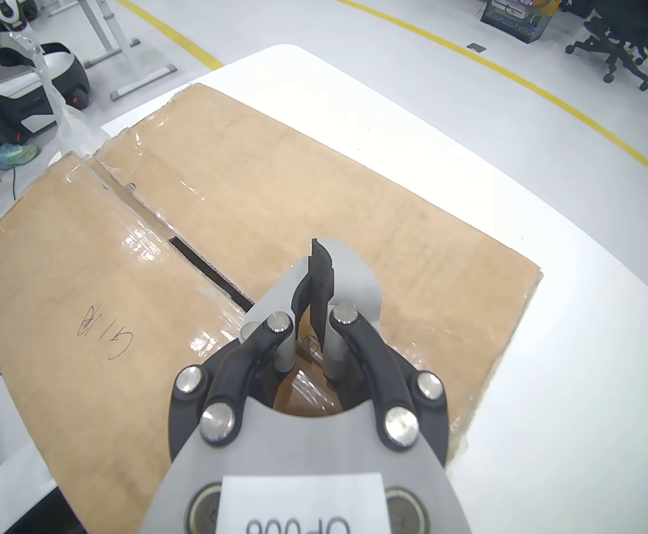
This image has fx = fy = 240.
- pixel x=384, y=227 depth from viewpoint: 0.15 m.
- larger camera distance the cardboard box at x=313, y=166 or pixel x=149, y=438: The cardboard box at x=313, y=166.
- pixel x=454, y=208 z-depth: 0.34 m.
